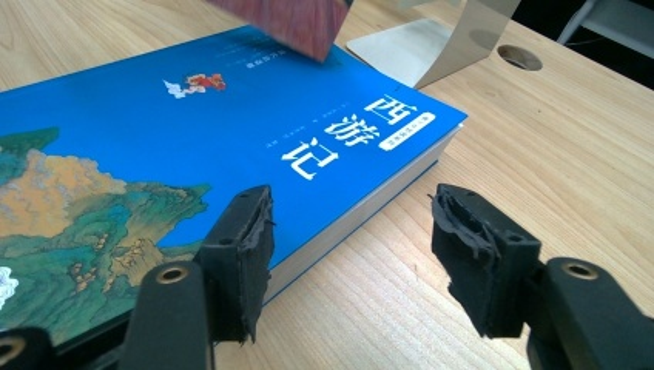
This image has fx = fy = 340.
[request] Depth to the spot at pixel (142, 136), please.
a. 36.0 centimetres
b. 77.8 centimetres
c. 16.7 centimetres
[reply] c
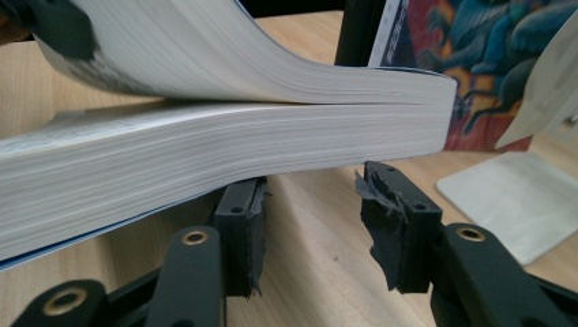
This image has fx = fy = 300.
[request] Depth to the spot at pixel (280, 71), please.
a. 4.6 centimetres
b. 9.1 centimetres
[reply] b
